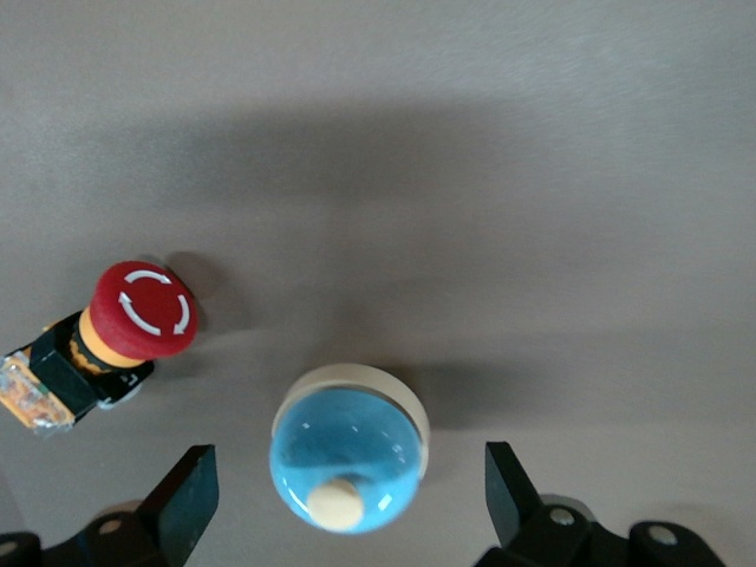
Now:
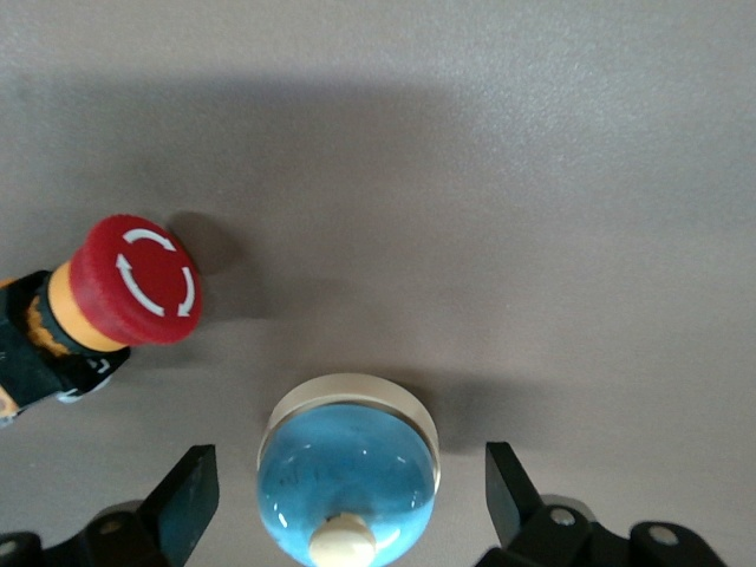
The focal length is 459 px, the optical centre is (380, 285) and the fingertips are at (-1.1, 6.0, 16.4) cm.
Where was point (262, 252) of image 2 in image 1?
[249, 274]
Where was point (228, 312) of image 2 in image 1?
[224, 326]
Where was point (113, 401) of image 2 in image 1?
[149, 407]
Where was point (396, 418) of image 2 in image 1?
[381, 399]
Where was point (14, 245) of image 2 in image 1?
[60, 294]
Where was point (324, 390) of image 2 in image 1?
[317, 379]
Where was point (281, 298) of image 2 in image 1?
[271, 309]
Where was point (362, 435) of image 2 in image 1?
[351, 414]
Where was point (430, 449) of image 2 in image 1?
[414, 425]
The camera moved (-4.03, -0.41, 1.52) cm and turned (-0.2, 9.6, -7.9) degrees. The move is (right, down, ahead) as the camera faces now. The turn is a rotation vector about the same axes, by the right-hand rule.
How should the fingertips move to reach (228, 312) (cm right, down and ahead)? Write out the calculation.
Match in image 1: (224, 326)
Lens distortion: small
Corrected for the turn = (224, 326) rotated by (0.2, -9.6, 7.9) degrees = (128, 298)
Shift in x = 128 - 228 = -100 px
Pixels from centre = 128 - 380 = -252 px
Depth = (focal length * move right - pixels from centre * move ahead) / shift = (459 * (-4.03) - (-252) * 1.52) / (-100) = (-1849.77 - (-383.04)) / (-100) = -1466.73 / (-100) = 14.7 cm
Right of the camera = (x - centre x) * depth / focal length = (228 - 380) * 14.7 / 459 = -4.9 cm
Down from the camera = (y - centre y) * depth / focal length = (312 - 285) * 14.7 / 459 = 0.9 cm
Offset = (right, down, depth) - fingertips = (-4.9, 0.9, 14.7) - (-1.1, 6.0, 16.4) = (-3.8, -5.1, -1.7) cm
Between the fingers? no
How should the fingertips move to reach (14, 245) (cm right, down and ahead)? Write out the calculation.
Match in image 1: (60, 294)
Lens distortion: small
Corrected for the turn = (60, 294) rotated by (0.2, -9.6, 7.9) degrees = (-68, 237)
Shift in x = -68 - 14 = -82 px
Pixels from centre = -68 - 380 = -448 px
Depth = (focal length * move right - pixels from centre * move ahead) / shift = (459 * (-4.03) - (-448) * 1.52) / (-82) = (-1849.77 - (-680.96)) / (-82) = -1168.81 / (-82) = 14.3 cm
Right of the camera: about -11.6 cm
Down from the camera: about -1.3 cm
Offset = (right, down, depth) - fingertips = (-11.6, -1.3, 14.3) - (-1.1, 6.0, 16.4) = (-10.5, -7.3, -2.1) cm
Between the fingers? no
